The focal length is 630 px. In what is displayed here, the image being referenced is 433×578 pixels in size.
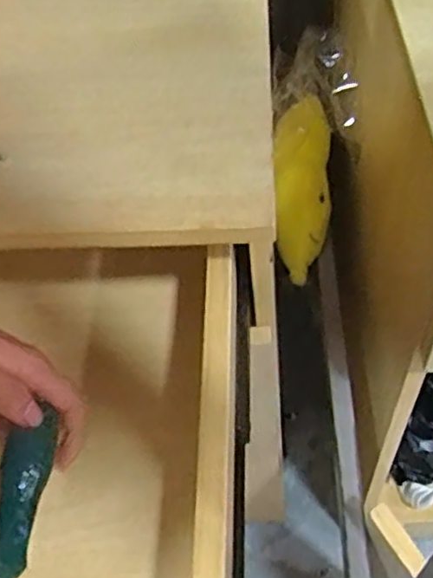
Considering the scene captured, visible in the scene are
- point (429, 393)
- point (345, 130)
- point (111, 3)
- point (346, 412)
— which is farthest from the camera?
point (429, 393)

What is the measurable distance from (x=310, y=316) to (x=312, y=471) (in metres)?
0.259

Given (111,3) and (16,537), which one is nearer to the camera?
(16,537)

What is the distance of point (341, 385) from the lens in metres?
0.642

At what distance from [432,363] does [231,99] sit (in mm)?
254

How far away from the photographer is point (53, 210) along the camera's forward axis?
400 millimetres

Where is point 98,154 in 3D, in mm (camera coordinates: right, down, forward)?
(-78, -90, 425)

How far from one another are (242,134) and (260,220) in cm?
8.1

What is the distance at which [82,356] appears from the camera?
510 millimetres

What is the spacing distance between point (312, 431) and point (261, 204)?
29.66 inches

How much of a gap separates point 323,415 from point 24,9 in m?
0.763

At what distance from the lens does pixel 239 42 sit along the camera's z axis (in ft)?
1.592

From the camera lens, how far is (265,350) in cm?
62.6

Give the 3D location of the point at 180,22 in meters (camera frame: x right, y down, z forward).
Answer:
(-0.029, -0.216, 0.506)

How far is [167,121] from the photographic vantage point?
434 mm

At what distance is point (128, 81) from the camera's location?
1.519 feet

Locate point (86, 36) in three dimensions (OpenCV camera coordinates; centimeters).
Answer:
(-10.1, -19.8, 49.8)

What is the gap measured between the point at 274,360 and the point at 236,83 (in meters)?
0.284

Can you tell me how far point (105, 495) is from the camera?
44.5 centimetres

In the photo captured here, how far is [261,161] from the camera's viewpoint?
0.408 m

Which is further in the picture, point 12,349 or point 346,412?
point 346,412

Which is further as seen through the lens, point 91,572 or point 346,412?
point 346,412

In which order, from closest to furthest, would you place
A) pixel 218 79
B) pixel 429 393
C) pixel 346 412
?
pixel 218 79 → pixel 346 412 → pixel 429 393
